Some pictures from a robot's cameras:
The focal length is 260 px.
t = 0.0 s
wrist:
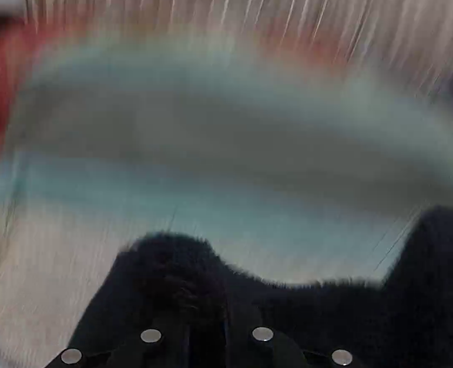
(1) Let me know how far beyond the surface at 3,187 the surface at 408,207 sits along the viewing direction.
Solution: 5.5 in
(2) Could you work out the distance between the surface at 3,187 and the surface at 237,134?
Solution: 21.1 in
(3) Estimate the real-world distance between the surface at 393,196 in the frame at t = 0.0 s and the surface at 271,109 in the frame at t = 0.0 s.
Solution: 14.9 in
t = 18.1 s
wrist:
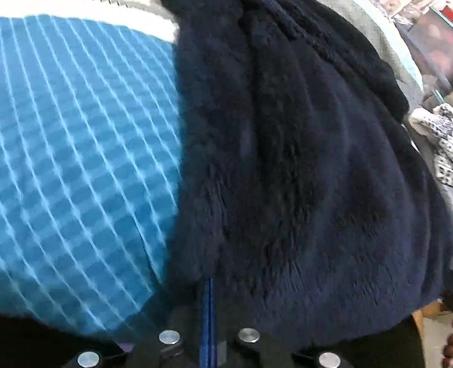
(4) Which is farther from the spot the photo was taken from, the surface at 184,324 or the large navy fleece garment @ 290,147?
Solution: the large navy fleece garment @ 290,147
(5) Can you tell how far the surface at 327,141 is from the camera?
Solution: 6.4 in
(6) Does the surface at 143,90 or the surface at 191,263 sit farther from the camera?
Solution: the surface at 143,90
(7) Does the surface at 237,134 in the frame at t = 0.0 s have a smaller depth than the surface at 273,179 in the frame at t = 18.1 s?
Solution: no
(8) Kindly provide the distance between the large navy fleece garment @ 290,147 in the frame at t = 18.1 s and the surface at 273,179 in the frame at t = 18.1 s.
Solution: 1.0 in
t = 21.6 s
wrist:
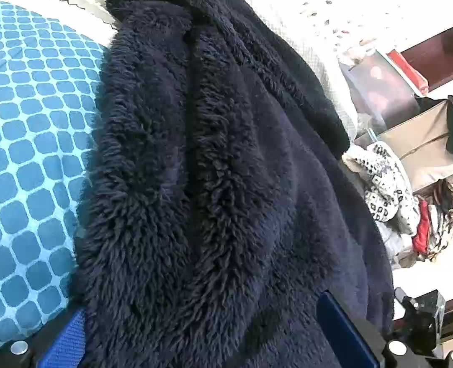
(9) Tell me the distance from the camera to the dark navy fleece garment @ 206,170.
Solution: 5.1 in
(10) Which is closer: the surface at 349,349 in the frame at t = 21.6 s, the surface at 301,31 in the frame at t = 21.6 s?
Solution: the surface at 349,349 in the frame at t = 21.6 s
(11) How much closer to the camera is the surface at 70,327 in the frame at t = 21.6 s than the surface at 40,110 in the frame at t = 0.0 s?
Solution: 17.1 in
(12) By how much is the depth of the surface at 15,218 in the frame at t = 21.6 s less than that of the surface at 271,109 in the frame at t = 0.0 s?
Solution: 20.0 in
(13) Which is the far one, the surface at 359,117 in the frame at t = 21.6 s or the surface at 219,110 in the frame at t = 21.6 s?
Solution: the surface at 359,117 in the frame at t = 21.6 s
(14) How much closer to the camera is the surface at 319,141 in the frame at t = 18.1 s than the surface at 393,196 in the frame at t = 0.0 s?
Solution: 15.7 in
